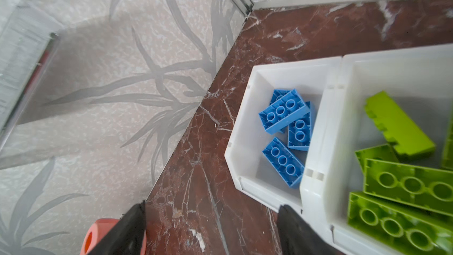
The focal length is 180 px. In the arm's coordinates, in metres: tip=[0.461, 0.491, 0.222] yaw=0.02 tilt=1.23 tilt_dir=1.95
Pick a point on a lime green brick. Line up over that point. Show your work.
Lime green brick: at (408, 230)
Spot straight below the gripper: (328, 228)
Gap right in the picture ≈ 0.069 m
Gap up in the picture ≈ -0.006 m
Picture right, in the arm's axes = (cos(yaw), sin(yaw)) = (cos(0.02), sin(0.02)) = (1.000, 0.020)
Picture up, in the arm's axes = (-sin(yaw), cos(yaw)) = (-0.020, 1.000)
Move = gap right × picture right + gap up × picture up = 0.069 × (1.000, 0.020) + (-0.006) × (-0.020, 1.000) = (0.069, -0.005) m
New position = tip + move = (0.461, 0.491) + (0.069, -0.005) = (0.530, 0.486) m
Length of the move = √(0.069² + (-0.005)²) = 0.069 m
Lined up already (within 0.02 m)? 0.069 ≥ 0.02, so no
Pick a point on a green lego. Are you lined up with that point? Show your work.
Green lego: at (414, 145)
Spot straight below the gripper: (328, 228)
Gap right in the picture ≈ 0.102 m
Gap up in the picture ≈ 0.054 m
Picture right, in the arm's axes = (cos(yaw), sin(yaw)) = (cos(0.02), sin(0.02)) = (1.000, 0.020)
Picture up, in the arm's axes = (-sin(yaw), cos(yaw)) = (-0.020, 1.000)
Move = gap right × picture right + gap up × picture up = 0.102 × (1.000, 0.020) + 0.054 × (-0.020, 1.000) = (0.101, 0.056) m
New position = tip + move = (0.461, 0.491) + (0.101, 0.056) = (0.562, 0.547) m
Length of the move = √(0.101² + 0.056²) = 0.115 m
Lined up (within 0.02 m)? 0.115 ≥ 0.02, so no
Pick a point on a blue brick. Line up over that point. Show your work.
Blue brick: at (301, 126)
Spot straight below the gripper: (328, 228)
Gap right in the picture ≈ 0.012 m (measured parallel to the ground, though from here the point appears left of the landing spot)
Gap up in the picture ≈ 0.116 m
Picture right, in the arm's axes = (cos(yaw), sin(yaw)) = (cos(0.02), sin(0.02)) = (1.000, 0.020)
Picture up, in the arm's axes = (-sin(yaw), cos(yaw)) = (-0.020, 1.000)
Move = gap right × picture right + gap up × picture up = 0.012 × (1.000, 0.020) + 0.116 × (-0.020, 1.000) = (0.010, 0.116) m
New position = tip + move = (0.461, 0.491) + (0.010, 0.116) = (0.471, 0.607) m
Length of the move = √(0.010² + 0.116²) = 0.116 m
Lined up already (within 0.02 m)? 0.116 ≥ 0.02, so no
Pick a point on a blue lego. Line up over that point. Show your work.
Blue lego: at (289, 166)
Spot straight below the gripper: (328, 228)
Gap right in the picture ≈ -0.019 m
Gap up in the picture ≈ 0.067 m
Picture right, in the arm's axes = (cos(yaw), sin(yaw)) = (cos(0.02), sin(0.02)) = (1.000, 0.020)
Picture up, in the arm's axes = (-sin(yaw), cos(yaw)) = (-0.020, 1.000)
Move = gap right × picture right + gap up × picture up = -0.019 × (1.000, 0.020) + 0.067 × (-0.020, 1.000) = (-0.020, 0.067) m
New position = tip + move = (0.461, 0.491) + (-0.020, 0.067) = (0.441, 0.558) m
Length of the move = √((-0.020)² + 0.067²) = 0.070 m
Lined up already (within 0.02 m)? 0.070 ≥ 0.02, so no
